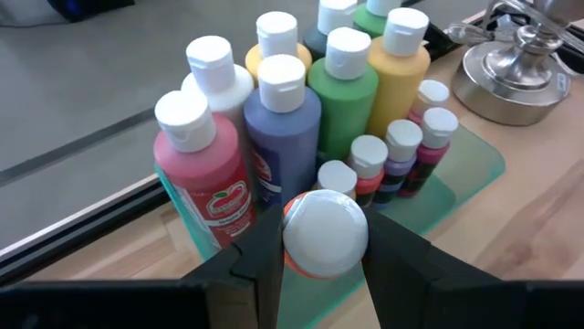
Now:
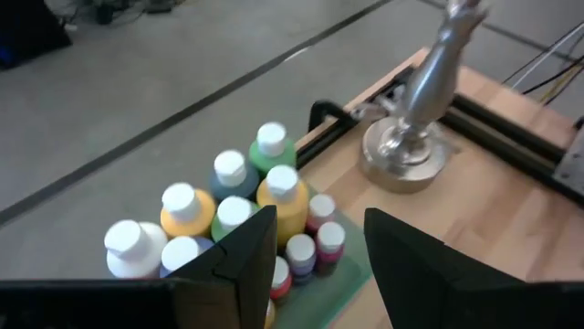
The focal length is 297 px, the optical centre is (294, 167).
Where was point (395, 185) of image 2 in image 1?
[501, 113]
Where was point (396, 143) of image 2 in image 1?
[510, 59]
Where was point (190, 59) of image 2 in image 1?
[244, 27]
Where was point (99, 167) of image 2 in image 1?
[148, 119]
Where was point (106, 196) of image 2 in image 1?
[151, 146]
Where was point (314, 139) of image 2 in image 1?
hidden
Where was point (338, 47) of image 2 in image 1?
hidden
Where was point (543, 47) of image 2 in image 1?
out of view
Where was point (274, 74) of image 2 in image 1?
hidden
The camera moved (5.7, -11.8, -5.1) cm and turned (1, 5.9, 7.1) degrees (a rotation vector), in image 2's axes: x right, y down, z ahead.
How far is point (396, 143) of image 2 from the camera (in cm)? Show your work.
In image 1: (510, 59)
Lens distortion: small
Corrected for the turn = (510, 59) rotated by (-1, -5.9, -7.1) degrees = (452, 49)
Parallax in y = 49 - 143 = -94 px
Pixels from centre = 49 - 167 = -118 px
Depth = (focal length × move down - pixels from centre × move ahead) / parallax = (297 × (-11.8) - (-118) × (-5.1)) / (-94) = (-3504.6 - 601.8) / (-94) = -4106.4 / (-94) = 43.7 cm
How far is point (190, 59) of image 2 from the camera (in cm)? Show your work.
In image 1: (244, 27)
Lens distortion: small
Corrected for the turn = (244, 27) rotated by (-1, -5.9, -7.1) degrees = (195, 39)
Parallax in y = 39 - 59 = -20 px
Pixels from centre = 39 - 167 = -128 px
Depth = (focal length × move down - pixels from centre × move ahead) / parallax = (297 × (-11.8) - (-128) × (-5.1)) / (-20) = (-3504.6 - 652.8) / (-20) = -4157.4 / (-20) = 207.9 cm
